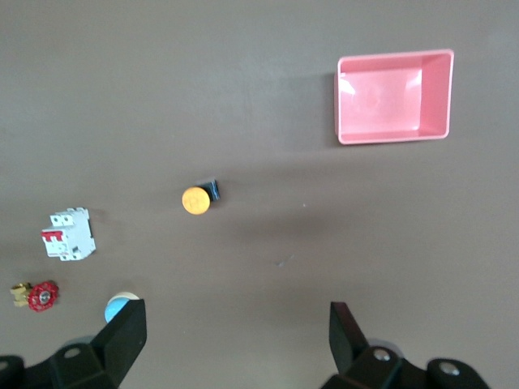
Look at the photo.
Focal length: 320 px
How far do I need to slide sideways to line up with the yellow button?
0.078m left.
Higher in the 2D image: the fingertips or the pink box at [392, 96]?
The pink box at [392, 96].
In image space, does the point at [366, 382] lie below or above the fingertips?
Below.
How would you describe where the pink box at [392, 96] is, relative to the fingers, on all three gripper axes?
0.210m right / 0.172m up / 0.325m forward.
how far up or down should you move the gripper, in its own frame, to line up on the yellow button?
0.024m up.
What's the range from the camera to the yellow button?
Approx. 0.438m.
